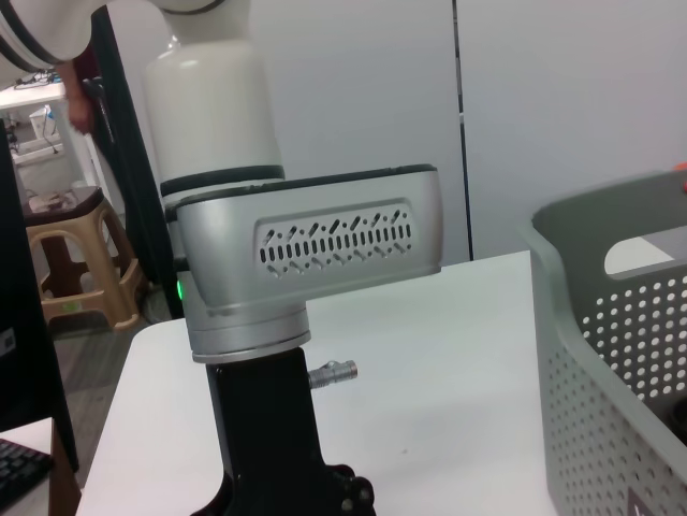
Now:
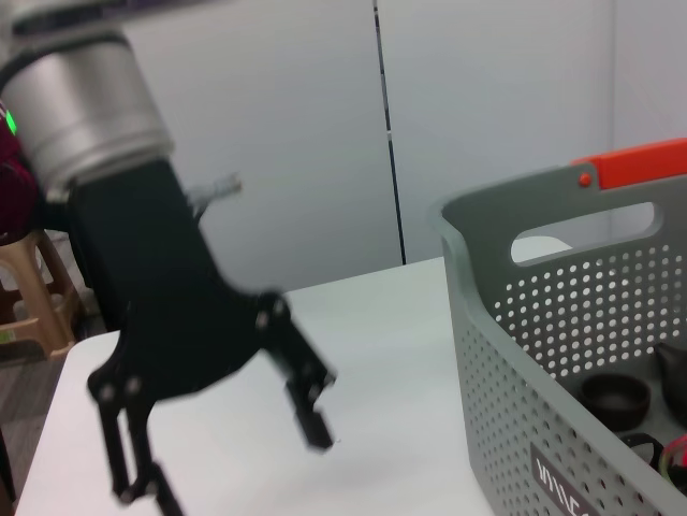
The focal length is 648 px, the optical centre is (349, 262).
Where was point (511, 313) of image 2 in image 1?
[600, 329]
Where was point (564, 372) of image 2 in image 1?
[653, 393]
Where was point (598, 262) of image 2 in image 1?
out of view
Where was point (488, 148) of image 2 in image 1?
[567, 138]
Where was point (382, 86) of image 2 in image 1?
[456, 71]
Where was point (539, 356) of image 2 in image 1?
[627, 375]
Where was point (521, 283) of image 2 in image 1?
[613, 297]
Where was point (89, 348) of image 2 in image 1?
[153, 335]
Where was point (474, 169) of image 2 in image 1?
[551, 160]
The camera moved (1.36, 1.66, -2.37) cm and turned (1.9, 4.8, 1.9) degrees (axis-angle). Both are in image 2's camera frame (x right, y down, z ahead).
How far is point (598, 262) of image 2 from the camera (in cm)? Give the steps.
Same point in image 1: out of view, so can't triangulate
Depth by eye ~ 46.2 cm
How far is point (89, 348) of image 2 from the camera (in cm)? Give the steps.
Same point in image 1: (153, 335)
Lens distortion: small
With the camera's turn undone = (153, 335) rotated by (-1.9, -4.8, -1.9) degrees = (94, 367)
Disparity in y = 367 - 348 = 19 px
Pixels from centre = 367 - 262 = 105 px
Depth = (focal length * move down - pixels from centre * move ahead) / disparity = (648 * 1.66 - 105 * (-2.37)) / 19 = (1075.68 - (-248.85)) / 19 = 1324.53 / 19 = 69.7 cm
